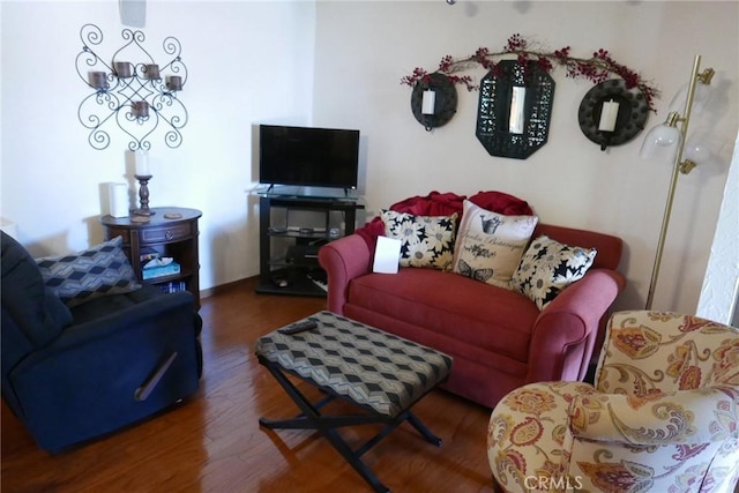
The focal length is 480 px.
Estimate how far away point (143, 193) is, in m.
2.969
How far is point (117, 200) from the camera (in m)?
2.861
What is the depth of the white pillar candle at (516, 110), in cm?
307.4
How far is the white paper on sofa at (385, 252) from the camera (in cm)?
291.0
